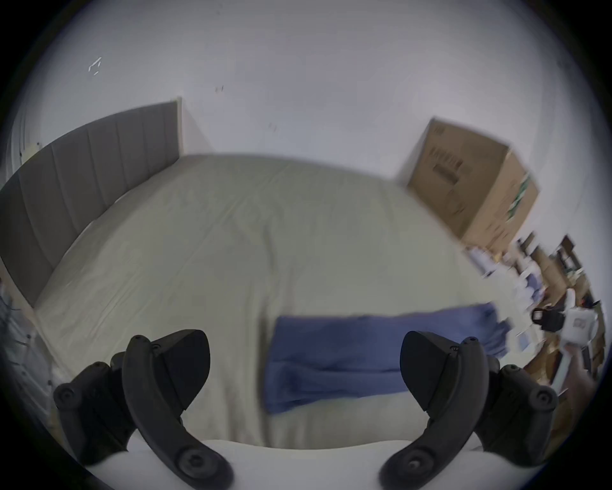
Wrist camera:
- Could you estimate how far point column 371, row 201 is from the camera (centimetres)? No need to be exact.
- 70 cm
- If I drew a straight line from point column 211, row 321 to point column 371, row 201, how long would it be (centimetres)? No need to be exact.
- 69 cm
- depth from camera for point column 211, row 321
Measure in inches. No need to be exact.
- 10 in
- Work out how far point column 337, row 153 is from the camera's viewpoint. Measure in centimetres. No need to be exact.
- 96 cm
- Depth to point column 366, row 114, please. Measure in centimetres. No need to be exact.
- 80 cm
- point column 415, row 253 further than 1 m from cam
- nope
